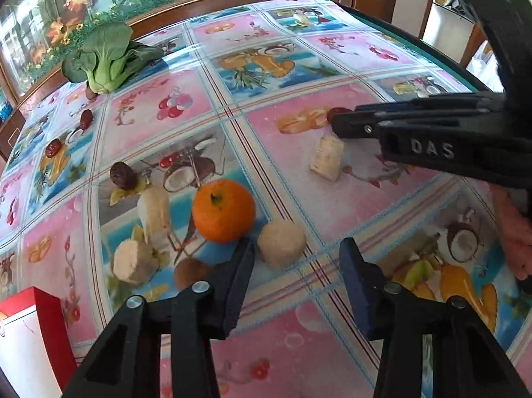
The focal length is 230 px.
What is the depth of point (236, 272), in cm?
8.3
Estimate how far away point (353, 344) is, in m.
0.10
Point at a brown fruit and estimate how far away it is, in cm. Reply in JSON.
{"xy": [190, 271], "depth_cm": 9.9}
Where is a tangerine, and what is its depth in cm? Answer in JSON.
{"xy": [223, 209], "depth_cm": 10.9}
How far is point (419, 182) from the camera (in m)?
0.15
